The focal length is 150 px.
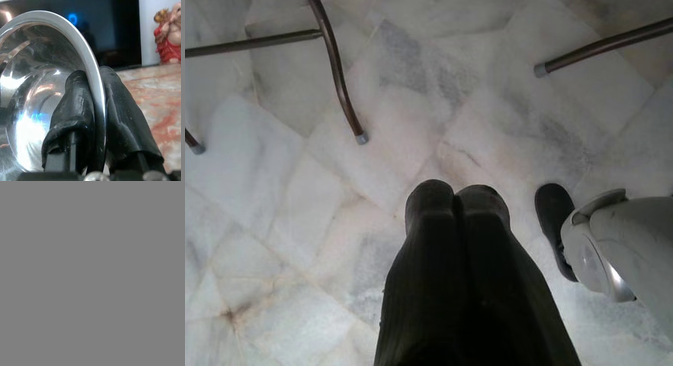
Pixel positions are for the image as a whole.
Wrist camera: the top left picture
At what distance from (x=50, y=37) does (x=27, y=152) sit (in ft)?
0.337

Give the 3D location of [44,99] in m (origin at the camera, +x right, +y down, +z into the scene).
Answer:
(-0.043, 0.008, 0.139)

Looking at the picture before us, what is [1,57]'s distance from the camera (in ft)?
0.443

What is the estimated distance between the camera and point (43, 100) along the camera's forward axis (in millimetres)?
139

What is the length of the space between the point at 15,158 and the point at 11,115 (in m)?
0.040

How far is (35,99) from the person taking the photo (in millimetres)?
143

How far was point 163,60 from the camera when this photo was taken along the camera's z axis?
47.16 inches

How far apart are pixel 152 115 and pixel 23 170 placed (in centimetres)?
34.2

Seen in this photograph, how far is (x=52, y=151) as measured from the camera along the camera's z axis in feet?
0.211

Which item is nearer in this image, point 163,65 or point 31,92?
point 31,92

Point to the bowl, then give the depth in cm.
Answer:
[23,94], 14.7 cm

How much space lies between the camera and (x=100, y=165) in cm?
6.6

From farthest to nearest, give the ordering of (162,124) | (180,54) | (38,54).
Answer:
(180,54)
(162,124)
(38,54)

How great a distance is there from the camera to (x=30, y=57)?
134mm

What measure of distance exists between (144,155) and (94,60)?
0.045 m

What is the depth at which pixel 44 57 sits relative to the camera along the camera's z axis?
130mm

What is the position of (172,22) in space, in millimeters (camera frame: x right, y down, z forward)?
(576, -484, 1074)

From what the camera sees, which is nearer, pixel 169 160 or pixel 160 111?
pixel 169 160
